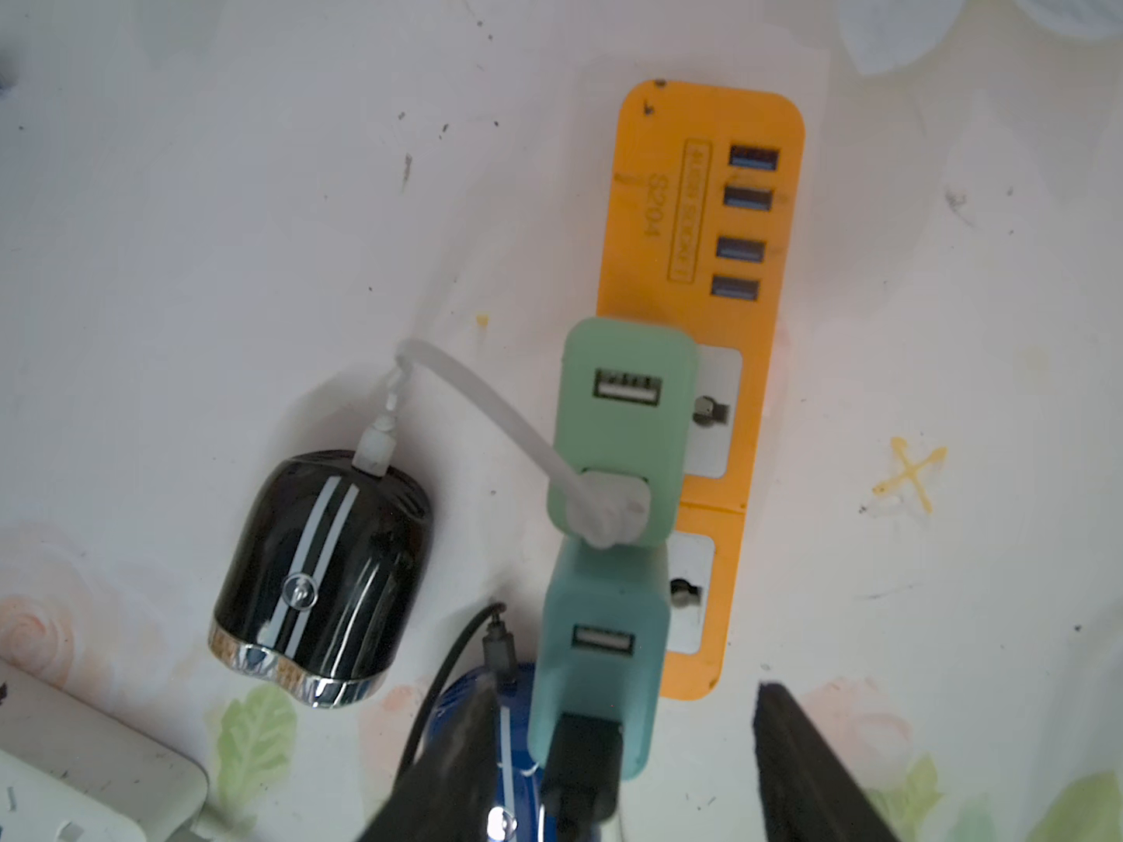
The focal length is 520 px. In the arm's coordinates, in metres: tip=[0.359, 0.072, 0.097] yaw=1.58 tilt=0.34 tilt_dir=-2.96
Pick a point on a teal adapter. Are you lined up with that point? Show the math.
Teal adapter: at (605, 617)
Where the gripper would land: (633, 670)
Error right in the picture ≈ -0.006 m
Error up in the picture ≈ 0.010 m
Picture right, in the arm's axes = (cos(yaw), sin(yaw)) = (cos(1.58), sin(1.58)) = (-0.009, 1.000)
Picture up, in the arm's axes = (-sin(yaw), cos(yaw)) = (-1.000, -0.009)
Move = error right × picture right + error up × picture up = -0.006 × (-0.009, 1.000) + 0.010 × (-1.000, -0.009) = (-0.010, -0.006) m
New position = tip + move = (0.359, 0.072) + (-0.010, -0.006) = (0.349, 0.066) m
Distance to move = √((-0.010)² + (-0.006)²) = 0.012 m
Lined up (within 0.02 m)? 0.012 < 0.02, so yes
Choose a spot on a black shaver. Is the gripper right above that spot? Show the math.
Black shaver: at (321, 576)
Where the gripper would land: (633, 670)
Error right in the picture ≈ -0.099 m
Error up in the picture ≈ -0.006 m (measured in the arm's xy plane; from this camera angle, the point appears above the landing spot)
Picture right, in the arm's axes = (cos(yaw), sin(yaw)) = (cos(1.58), sin(1.58)) = (-0.009, 1.000)
Picture up, in the arm's axes = (-sin(yaw), cos(yaw)) = (-1.000, -0.009)
Move = error right × picture right + error up × picture up = -0.099 × (-0.009, 1.000) + (-0.006) × (-1.000, -0.009) = (0.007, -0.099) m
New position = tip + move = (0.359, 0.072) + (0.007, -0.099) = (0.366, -0.027) m
Distance to move = √(0.007² + (-0.099)²) = 0.099 m
Lined up (within 0.02 m)? 0.099 ≥ 0.02, so no
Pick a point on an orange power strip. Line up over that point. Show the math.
Orange power strip: at (694, 204)
Where the gripper would land: (633, 670)
Error right in the picture ≈ 0.014 m
Error up in the picture ≈ 0.096 m
Picture right, in the arm's axes = (cos(yaw), sin(yaw)) = (cos(1.58), sin(1.58)) = (-0.009, 1.000)
Picture up, in the arm's axes = (-sin(yaw), cos(yaw)) = (-1.000, -0.009)
Move = error right × picture right + error up × picture up = 0.014 × (-0.009, 1.000) + 0.096 × (-1.000, -0.009) = (-0.096, 0.013) m
New position = tip + move = (0.359, 0.072) + (-0.096, 0.013) = (0.263, 0.085) m
Distance to move = √((-0.096)² + 0.013²) = 0.097 m
Lined up already (within 0.02 m)? 0.097 ≥ 0.02, so no
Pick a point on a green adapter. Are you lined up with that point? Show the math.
Green adapter: at (625, 423)
Where the gripper would land: (633, 670)
Error right in the picture ≈ -0.003 m
Error up in the picture ≈ 0.044 m
Picture right, in the arm's axes = (cos(yaw), sin(yaw)) = (cos(1.58), sin(1.58)) = (-0.009, 1.000)
Picture up, in the arm's axes = (-sin(yaw), cos(yaw)) = (-1.000, -0.009)
Move = error right × picture right + error up × picture up = -0.003 × (-0.009, 1.000) + 0.044 × (-1.000, -0.009) = (-0.044, -0.003) m
New position = tip + move = (0.359, 0.072) + (-0.044, -0.003) = (0.315, 0.069) m
Distance to move = √((-0.044)² + (-0.003)²) = 0.044 m
Lined up (within 0.02 m)? 0.044 ≥ 0.02, so no
